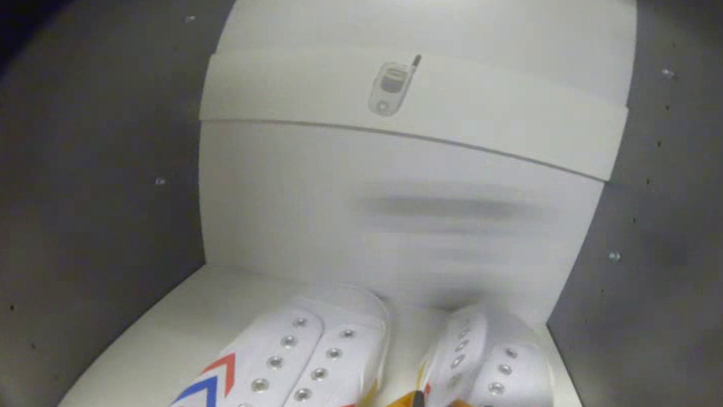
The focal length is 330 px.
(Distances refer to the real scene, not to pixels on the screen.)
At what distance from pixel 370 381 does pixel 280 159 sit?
0.646 feet

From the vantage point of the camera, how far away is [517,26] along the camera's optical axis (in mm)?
195

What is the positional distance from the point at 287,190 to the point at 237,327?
0.127m

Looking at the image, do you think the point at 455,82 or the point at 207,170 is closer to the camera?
the point at 455,82

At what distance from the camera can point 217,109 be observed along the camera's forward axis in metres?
0.262

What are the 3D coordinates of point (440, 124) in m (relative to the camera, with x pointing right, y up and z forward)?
(0.053, 0.066, 0.226)

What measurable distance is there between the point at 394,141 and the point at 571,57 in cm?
15.4

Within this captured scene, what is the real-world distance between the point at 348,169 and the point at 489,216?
0.113 meters

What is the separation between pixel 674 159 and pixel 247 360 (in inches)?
10.56

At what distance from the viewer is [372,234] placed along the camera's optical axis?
260 millimetres

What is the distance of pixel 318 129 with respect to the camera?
0.248 metres

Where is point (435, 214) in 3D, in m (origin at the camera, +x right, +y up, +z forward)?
(0.055, -0.008, 0.243)

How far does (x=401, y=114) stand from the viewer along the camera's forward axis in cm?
23.1

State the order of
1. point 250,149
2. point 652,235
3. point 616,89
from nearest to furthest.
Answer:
1. point 652,235
2. point 616,89
3. point 250,149

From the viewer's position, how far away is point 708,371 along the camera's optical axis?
0.057m

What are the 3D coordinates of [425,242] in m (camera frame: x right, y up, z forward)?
(0.049, -0.034, 0.251)

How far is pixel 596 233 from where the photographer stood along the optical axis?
7.79 inches

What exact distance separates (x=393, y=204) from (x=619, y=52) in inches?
9.20

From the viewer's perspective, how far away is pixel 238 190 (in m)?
0.278

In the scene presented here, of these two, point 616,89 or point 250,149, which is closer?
point 616,89

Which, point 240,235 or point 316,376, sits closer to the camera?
point 316,376

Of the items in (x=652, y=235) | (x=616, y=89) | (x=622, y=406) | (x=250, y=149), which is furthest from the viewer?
(x=250, y=149)

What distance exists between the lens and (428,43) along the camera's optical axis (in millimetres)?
214
